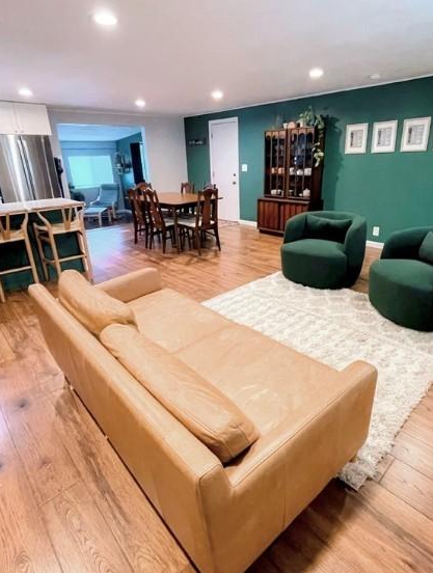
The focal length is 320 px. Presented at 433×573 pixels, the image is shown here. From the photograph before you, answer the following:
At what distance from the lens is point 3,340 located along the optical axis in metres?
2.94

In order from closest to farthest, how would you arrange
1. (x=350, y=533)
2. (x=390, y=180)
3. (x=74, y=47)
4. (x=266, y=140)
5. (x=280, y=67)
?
1. (x=350, y=533)
2. (x=74, y=47)
3. (x=280, y=67)
4. (x=390, y=180)
5. (x=266, y=140)

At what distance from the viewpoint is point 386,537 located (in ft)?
4.29

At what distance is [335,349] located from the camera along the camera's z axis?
249 cm

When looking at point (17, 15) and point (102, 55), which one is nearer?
point (17, 15)

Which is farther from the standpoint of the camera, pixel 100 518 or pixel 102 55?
pixel 102 55

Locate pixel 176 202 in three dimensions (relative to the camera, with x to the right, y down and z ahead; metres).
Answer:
(-0.62, -1.32, 5.02)

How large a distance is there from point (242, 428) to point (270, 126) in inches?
250

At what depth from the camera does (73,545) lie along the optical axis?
1.37 m

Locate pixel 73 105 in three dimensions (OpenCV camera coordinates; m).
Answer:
(-2.62, -3.34, 5.93)

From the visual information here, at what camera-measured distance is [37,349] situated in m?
2.79

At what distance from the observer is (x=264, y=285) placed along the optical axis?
376cm

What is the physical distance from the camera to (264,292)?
358cm

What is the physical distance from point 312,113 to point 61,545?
20.1ft

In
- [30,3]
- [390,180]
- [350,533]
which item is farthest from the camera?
[390,180]

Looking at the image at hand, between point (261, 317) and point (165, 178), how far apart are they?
613 centimetres

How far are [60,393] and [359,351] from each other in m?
2.21

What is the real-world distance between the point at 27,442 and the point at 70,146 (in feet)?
33.8

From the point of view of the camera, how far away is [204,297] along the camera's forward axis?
3585 millimetres

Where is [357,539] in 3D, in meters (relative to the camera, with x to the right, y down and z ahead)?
(0.59, 1.04, 1.31)

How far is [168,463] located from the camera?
92 centimetres

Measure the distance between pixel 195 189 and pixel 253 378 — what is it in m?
7.16

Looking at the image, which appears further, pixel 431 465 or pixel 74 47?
pixel 74 47
